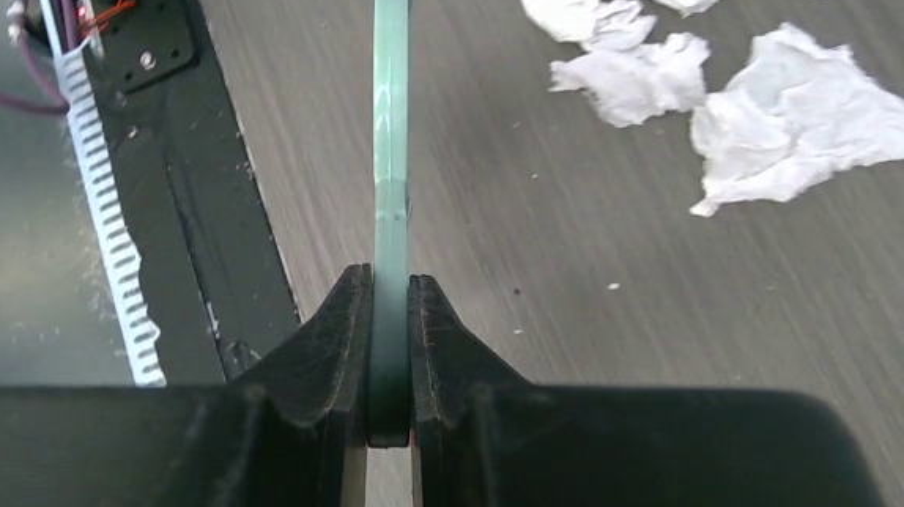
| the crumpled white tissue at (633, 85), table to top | 19 millimeters |
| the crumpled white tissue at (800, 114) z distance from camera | 340 millimeters |
